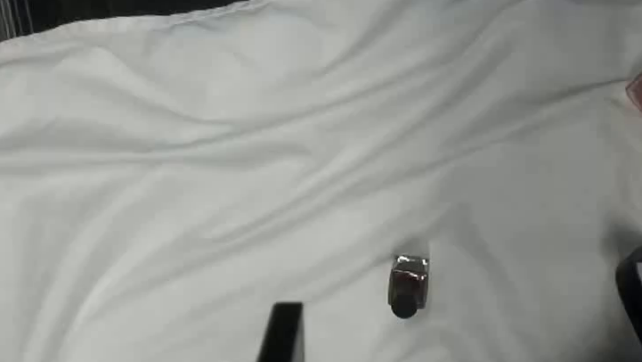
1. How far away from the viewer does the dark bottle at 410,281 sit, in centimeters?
47.7 centimeters.
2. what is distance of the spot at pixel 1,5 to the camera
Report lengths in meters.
1.466 meters.
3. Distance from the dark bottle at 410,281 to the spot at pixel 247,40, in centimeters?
21.2 centimeters.
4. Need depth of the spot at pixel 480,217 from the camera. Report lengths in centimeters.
47.4 centimeters.
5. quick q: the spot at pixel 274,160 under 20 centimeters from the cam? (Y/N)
N.
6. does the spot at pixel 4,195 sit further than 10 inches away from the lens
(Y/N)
Y.
